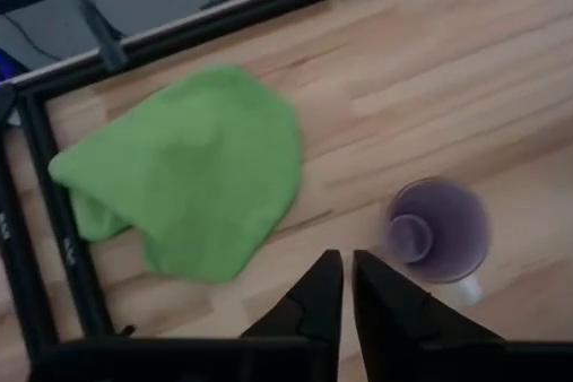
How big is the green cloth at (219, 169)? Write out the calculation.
Actual size ≈ 22.0 cm
Opposite edges: (119, 232), (295, 122)
Apparent size = √((295 − 119)² + (232 − 122)²) = 208 px
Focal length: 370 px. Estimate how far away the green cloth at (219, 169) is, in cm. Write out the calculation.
Depth = focal length × actual size ÷ apparent size = 370 × 22.0 ÷ 208 = 39.1 cm
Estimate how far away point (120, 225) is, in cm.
37.4
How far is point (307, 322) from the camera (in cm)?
6.3
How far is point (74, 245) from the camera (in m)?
0.369
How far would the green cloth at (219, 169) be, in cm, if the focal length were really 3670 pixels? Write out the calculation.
Depth = focal length × actual size ÷ apparent size = 3670 × 22.0 ÷ 208 = 388.2 cm
